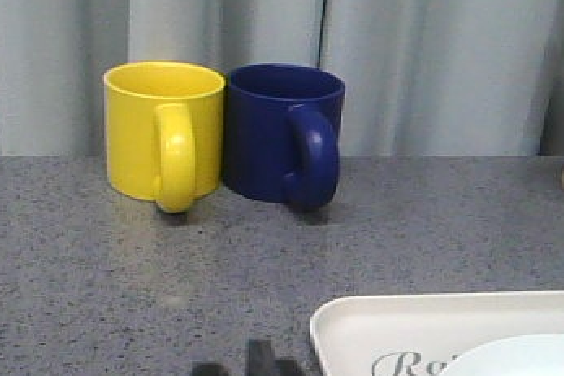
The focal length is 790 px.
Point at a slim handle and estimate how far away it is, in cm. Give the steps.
Location: (311, 186)
Opposite edges: (312, 108), (312, 209)
Size in the image = 209 - 108 = 101 px
True size ≈ 7.0 cm
Depth = focal length · true size / size in the image = 790 · 7.0 / 101 = 54.8 cm
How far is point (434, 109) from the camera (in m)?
0.678
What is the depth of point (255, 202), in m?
0.591
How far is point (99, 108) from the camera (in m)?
0.664
